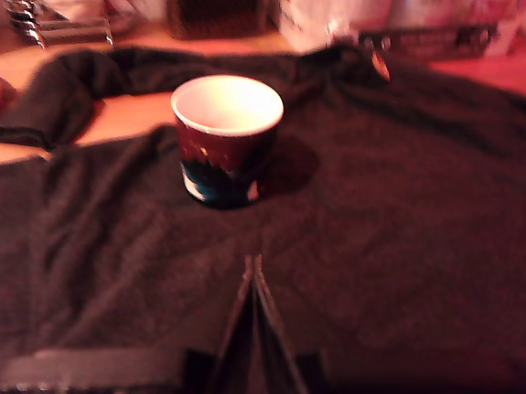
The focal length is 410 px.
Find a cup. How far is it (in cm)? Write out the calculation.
Position in the image: (228, 114)
Edge pixels: (222, 75), (243, 204)
Size in pixels = √((243 − 222)² + (204 − 75)²) = 131 px
Physical size ≈ 10.6 cm
Depth = focal length × physical size / size in pixels = 410 × 10.6 / 131 = 33.2 cm
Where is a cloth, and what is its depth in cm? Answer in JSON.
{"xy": [386, 227], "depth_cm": 32.1}
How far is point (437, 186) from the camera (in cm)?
36.6
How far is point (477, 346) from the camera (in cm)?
25.2
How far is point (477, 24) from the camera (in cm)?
56.2
